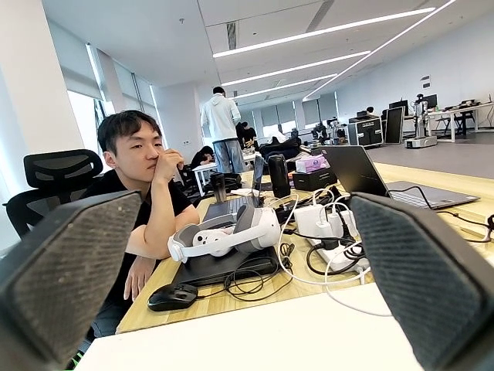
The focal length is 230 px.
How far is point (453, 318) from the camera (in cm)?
4.5
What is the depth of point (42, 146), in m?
1.195
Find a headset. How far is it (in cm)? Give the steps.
Position in the image: (256, 231)
Endpoints: (171, 256), (276, 218)
Apparent size = sqrt((276 - 171)^2 + (256 - 218)^2) = 112 px
Real size: about 27.7 cm
Depth = focal length * real size / apparent size = 230 * 27.7 / 112 = 56.9 cm
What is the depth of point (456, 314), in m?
0.044
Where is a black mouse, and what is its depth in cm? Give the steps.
Position in the image: (172, 297)
Endpoints: (148, 299), (197, 294)
Apparent size = sqrt((197 - 148)^2 + (299 - 294)^2) = 49 px
Real size: about 10.1 cm
Depth = focal length * real size / apparent size = 230 * 10.1 / 49 = 47.4 cm
